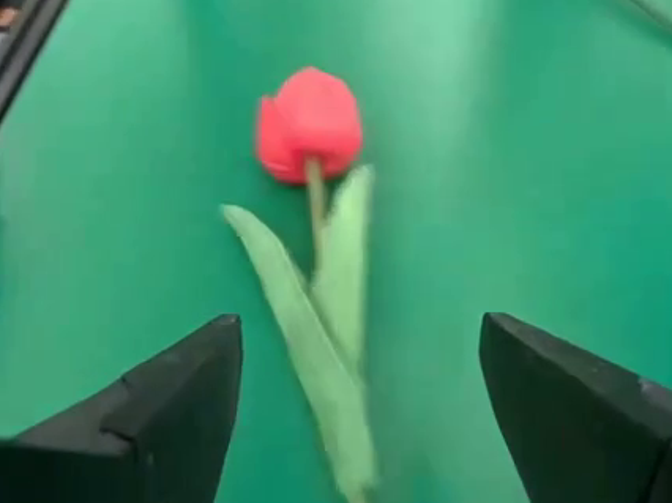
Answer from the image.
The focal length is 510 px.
* **lateral and vertical end effector move to the flower stem at x=314, y=169 (inches):** 0.4 to the left and 0.7 up
* **fingertip distance (the red tulip at x=309, y=122) (inches):** 3.7
* **depth to the flower stem at x=314, y=169 (inches):** 7.3
* **fingertip aim correction toward the leaf at x=332, y=383 (inches):** 0.2 to the left and 1.4 down
* **the leaf at x=332, y=383 forward offset from fingertips along the approach axis (inches):** 1.4
